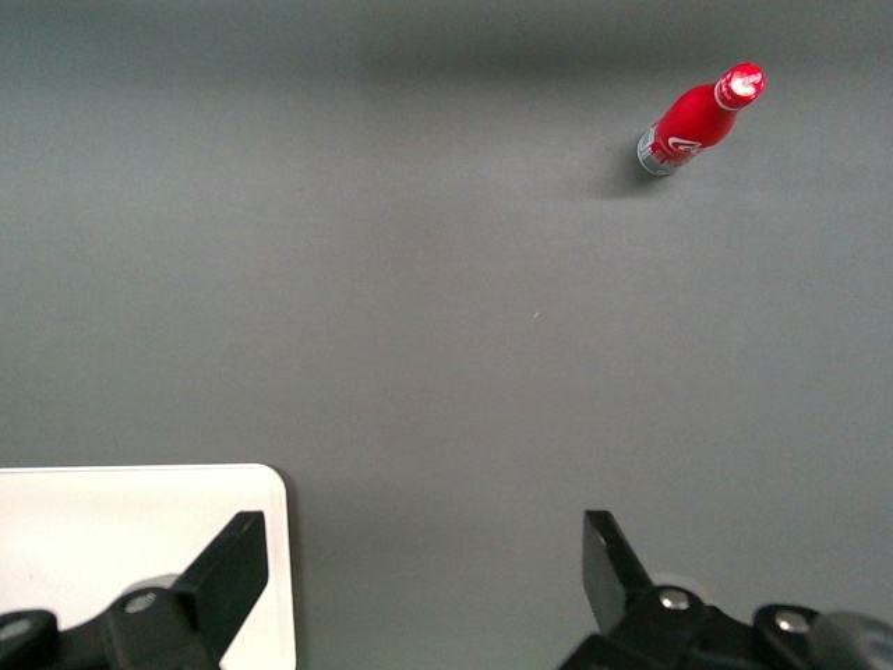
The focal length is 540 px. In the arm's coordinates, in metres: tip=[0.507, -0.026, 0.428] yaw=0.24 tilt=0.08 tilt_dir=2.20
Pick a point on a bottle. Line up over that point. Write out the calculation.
Bottle: at (699, 119)
Spot straight below the gripper: (457, 361)
Error right in the picture ≈ 0.206 m
Error up in the picture ≈ 0.212 m
Picture right, in the arm's axes = (cos(yaw), sin(yaw)) = (cos(0.24), sin(0.24)) = (0.971, 0.238)
Picture up, in the arm's axes = (-sin(yaw), cos(yaw)) = (-0.238, 0.971)
Move = error right × picture right + error up × picture up = 0.206 × (0.971, 0.238) + 0.212 × (-0.238, 0.971) = (0.150, 0.255) m
New position = tip + move = (0.507, -0.026) + (0.150, 0.255) = (0.657, 0.229) m
Length of the move = √(0.150² + 0.255²) = 0.296 m
Lined up already (within 0.02 m)? 0.296 ≥ 0.02, so no
